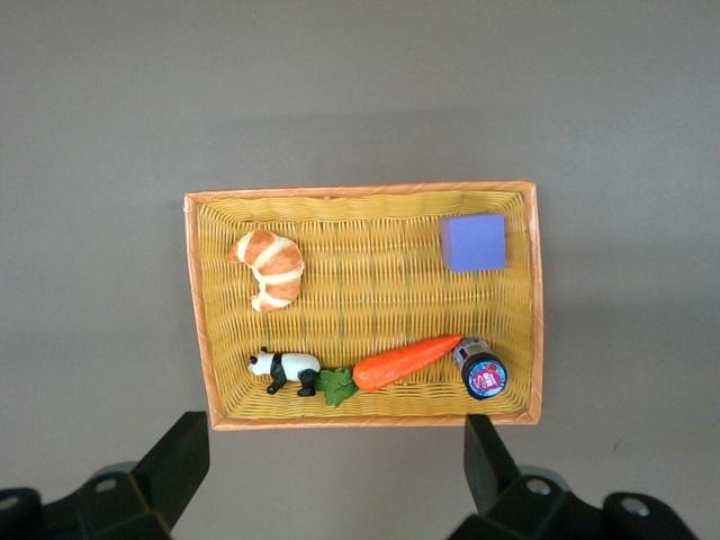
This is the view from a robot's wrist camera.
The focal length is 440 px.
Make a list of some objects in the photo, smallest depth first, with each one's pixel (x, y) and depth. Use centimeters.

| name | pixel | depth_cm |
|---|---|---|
| blue block | [473, 242] | 48.4 |
| toy croissant | [276, 262] | 50.6 |
| orange toy carrot | [374, 372] | 53.6 |
| toy panda | [304, 368] | 54.1 |
| yellow wicker basket | [376, 279] | 55.6 |

